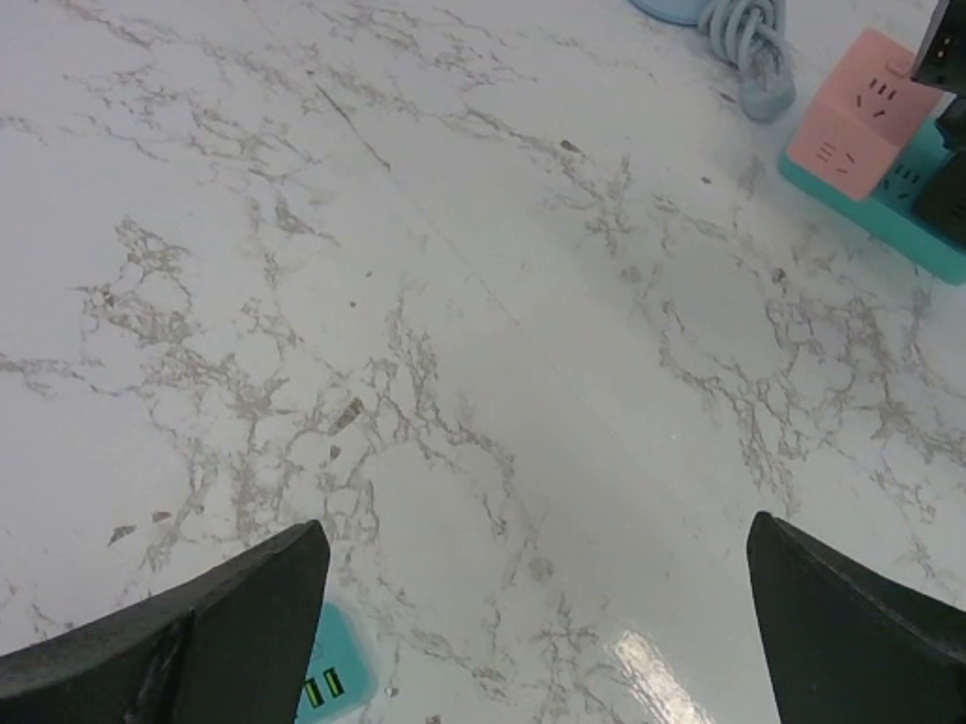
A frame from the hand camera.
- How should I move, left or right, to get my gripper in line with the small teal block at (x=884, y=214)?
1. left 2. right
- 2.
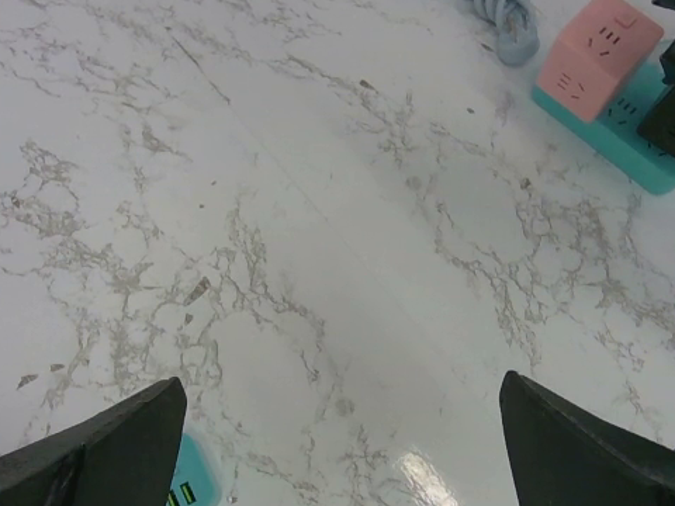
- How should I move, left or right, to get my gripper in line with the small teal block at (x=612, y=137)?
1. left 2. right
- 2.
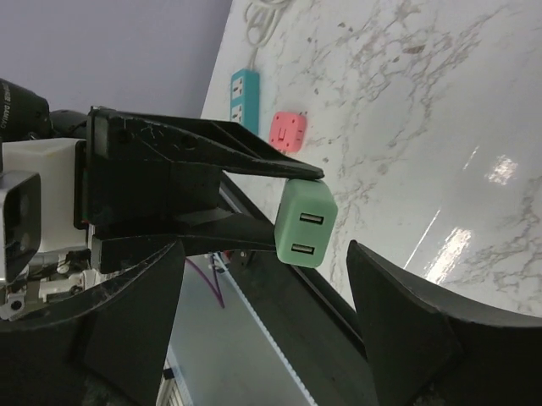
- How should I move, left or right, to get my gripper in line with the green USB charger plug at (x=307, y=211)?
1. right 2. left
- 1.
